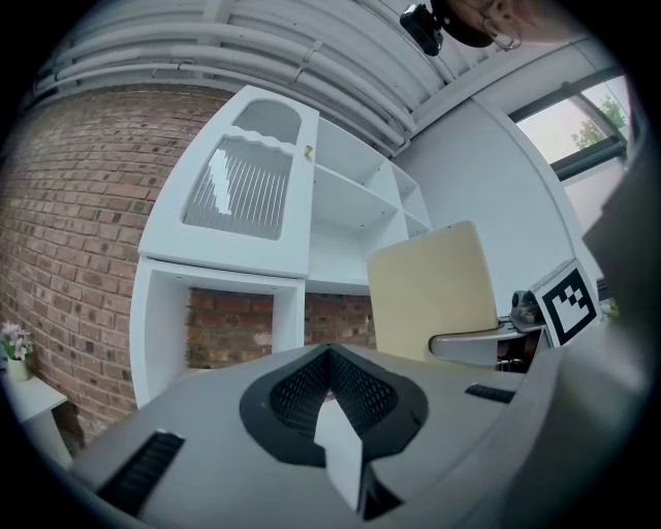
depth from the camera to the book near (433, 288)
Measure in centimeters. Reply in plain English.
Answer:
The book near (433, 288) has a depth from the camera of 16.3 cm.
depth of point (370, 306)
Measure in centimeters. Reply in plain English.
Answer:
Point (370, 306) has a depth from the camera of 81.1 cm.
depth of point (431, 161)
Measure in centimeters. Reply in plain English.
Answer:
Point (431, 161) has a depth from the camera of 106.6 cm.
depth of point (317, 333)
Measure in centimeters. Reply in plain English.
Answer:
Point (317, 333) has a depth from the camera of 61.7 cm.
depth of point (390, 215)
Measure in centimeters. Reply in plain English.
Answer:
Point (390, 215) has a depth from the camera of 61.9 cm.
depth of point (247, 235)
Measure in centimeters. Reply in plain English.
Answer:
Point (247, 235) has a depth from the camera of 25.5 cm.
